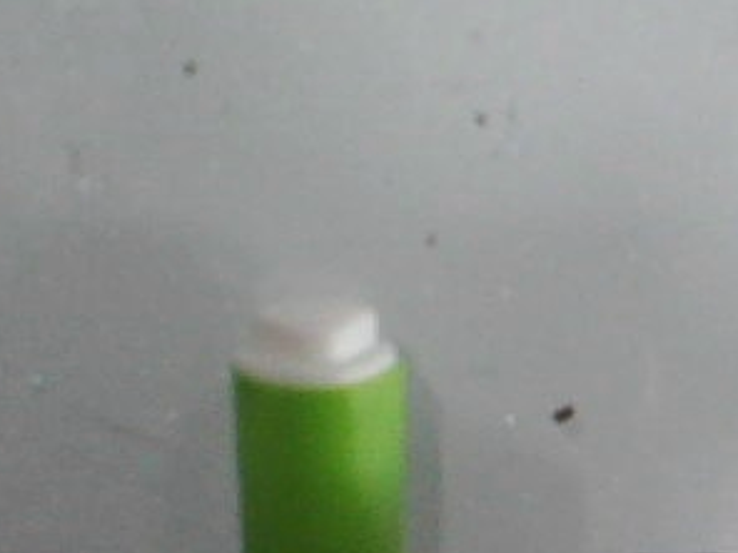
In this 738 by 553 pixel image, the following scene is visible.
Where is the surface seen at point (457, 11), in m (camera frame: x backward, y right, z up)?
(-0.124, 0.009, 0.026)

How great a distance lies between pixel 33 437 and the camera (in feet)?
0.42

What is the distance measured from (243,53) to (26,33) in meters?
0.02

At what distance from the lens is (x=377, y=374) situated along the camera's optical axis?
0.12 m

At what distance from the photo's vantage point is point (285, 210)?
0.12 metres

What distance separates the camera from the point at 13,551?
129 mm

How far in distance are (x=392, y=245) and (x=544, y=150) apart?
18 mm

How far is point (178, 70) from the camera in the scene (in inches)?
4.81

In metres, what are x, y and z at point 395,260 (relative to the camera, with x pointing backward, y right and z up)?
(-0.128, 0.003, 0.002)

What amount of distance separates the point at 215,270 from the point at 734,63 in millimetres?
57

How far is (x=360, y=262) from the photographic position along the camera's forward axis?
12.8 centimetres

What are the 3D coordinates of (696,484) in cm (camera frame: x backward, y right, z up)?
(-13.5, 3.6, -2.3)

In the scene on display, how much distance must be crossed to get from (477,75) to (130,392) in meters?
0.05

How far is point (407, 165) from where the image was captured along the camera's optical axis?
12.6 centimetres

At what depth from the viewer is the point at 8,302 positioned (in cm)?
12.4

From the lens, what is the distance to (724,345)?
0.13 m

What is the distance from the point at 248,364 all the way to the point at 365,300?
0.046 feet

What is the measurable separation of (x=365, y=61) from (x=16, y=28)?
0.03m
